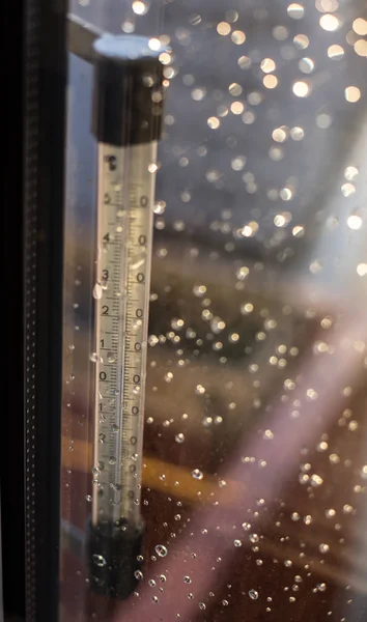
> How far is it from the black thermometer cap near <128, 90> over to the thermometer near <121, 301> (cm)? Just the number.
7.3
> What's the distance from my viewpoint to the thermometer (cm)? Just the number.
32.9
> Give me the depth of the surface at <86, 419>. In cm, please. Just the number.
35.0
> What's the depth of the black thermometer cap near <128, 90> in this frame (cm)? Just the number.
30.6
